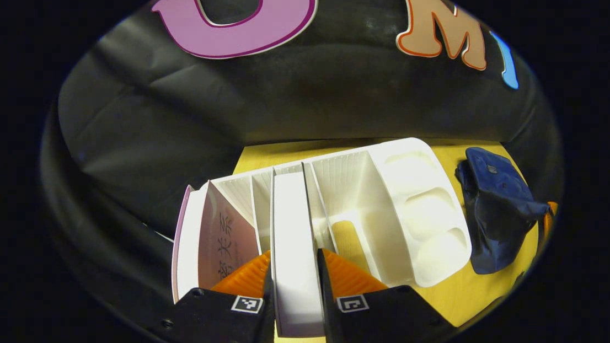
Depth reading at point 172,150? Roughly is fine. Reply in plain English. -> Roughly 34 cm from the viewpoint.
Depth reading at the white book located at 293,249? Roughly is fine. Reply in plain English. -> Roughly 11 cm from the viewpoint.
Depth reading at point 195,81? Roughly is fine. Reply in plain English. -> Roughly 24 cm from the viewpoint.
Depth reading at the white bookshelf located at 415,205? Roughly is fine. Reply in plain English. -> Roughly 19 cm from the viewpoint.
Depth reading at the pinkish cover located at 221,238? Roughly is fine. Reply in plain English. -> Roughly 14 cm from the viewpoint.
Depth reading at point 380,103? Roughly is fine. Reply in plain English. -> Roughly 31 cm from the viewpoint.
